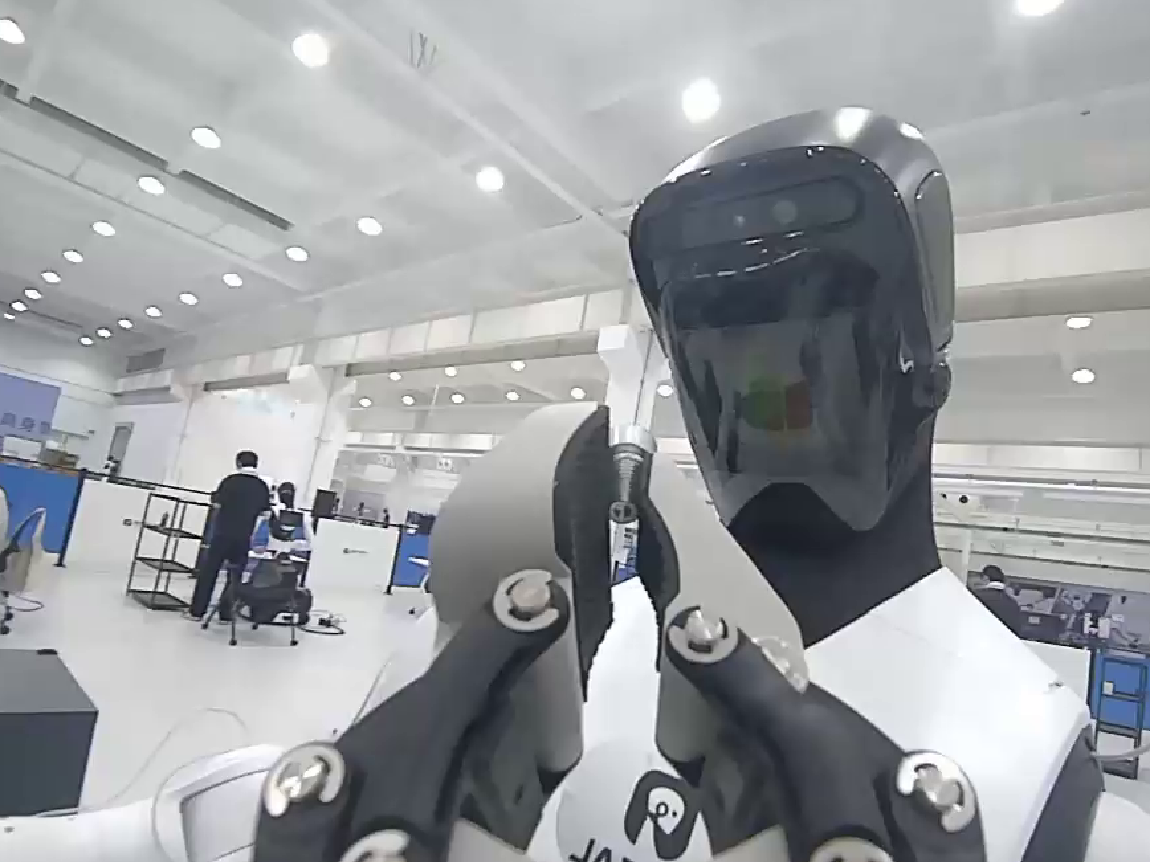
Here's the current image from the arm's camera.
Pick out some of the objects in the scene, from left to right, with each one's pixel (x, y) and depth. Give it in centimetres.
- black metal shelf cart: [178, 519], 587.3 cm
- office chair: [274, 588], 528.0 cm

